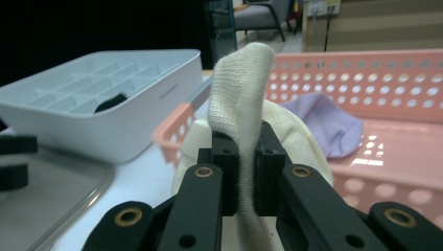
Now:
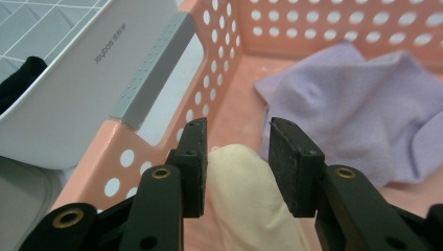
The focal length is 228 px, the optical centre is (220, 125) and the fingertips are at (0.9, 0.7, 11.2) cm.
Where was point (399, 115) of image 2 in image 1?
[330, 128]
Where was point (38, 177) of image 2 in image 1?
[97, 169]
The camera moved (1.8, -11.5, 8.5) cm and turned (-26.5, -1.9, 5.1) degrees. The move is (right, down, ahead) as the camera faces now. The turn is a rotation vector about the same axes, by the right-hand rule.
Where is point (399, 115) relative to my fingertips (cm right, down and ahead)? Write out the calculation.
In image 1: (330, 128)
Lens distortion: small
With the camera's turn undone = (330, 128) rotated by (26.5, 1.9, -5.1) degrees = (349, 2)
Disparity in y = 2 - 115 = -113 px
Pixels from centre = 2 - 125 = -123 px
Depth = (focal length × move down - pixels from centre × move ahead) / disparity = (228 × (-11.5) - (-123) × 8.5) / (-113) = (-2622 - (-1045.5)) / (-113) = -1576.5 / (-113) = 14.0 cm
Right of the camera = (x - centre x) × depth / focal length = (399 - 220) × 14.0 / 228 = 11.0 cm
Down from the camera = (y - centre y) × depth / focal length = (115 - 125) × 14.0 / 228 = -0.6 cm
Offset = (right, down, depth) - fingertips = (11.0, -0.6, 14.0) - (0.9, 0.7, 11.2) = (10.1, -1.3, 2.8) cm
If I closed now, would that point be between the fingertips? no
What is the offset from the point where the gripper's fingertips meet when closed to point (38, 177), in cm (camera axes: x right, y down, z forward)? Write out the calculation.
In image 1: (97, 169)
Lens distortion: small
With the camera's turn undone = (97, 169) rotated by (26.5, 1.9, -5.1) degrees = (105, 72)
Disparity in y = 72 - 177 = -105 px
Pixels from centre = 72 - 125 = -53 px
Depth = (focal length × move down - pixels from centre × move ahead) / disparity = (228 × (-11.5) - (-53) × 8.5) / (-105) = (-2622 - (-450.5)) / (-105) = -2171.5 / (-105) = 20.7 cm
Right of the camera ≈ -16.8 cm
Down from the camera ≈ 4.8 cm
Offset = (right, down, depth) - fingertips = (-16.8, 4.8, 20.7) - (0.9, 0.7, 11.2) = (-17.7, 4.1, 9.5) cm
If I closed now, would that point be between the fingertips? no
